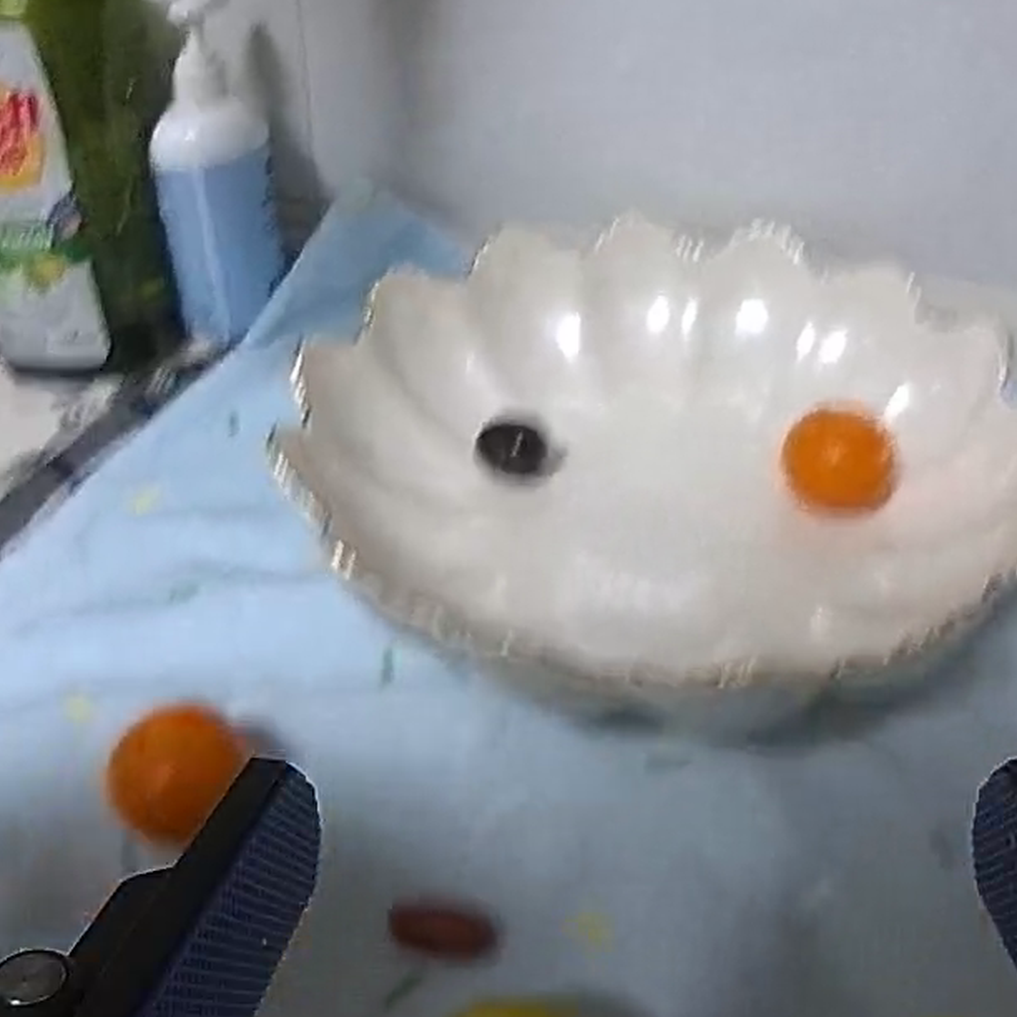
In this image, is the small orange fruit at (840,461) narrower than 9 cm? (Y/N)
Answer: Y
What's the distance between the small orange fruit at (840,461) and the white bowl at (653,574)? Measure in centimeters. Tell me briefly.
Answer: Roughly 8.3 cm.
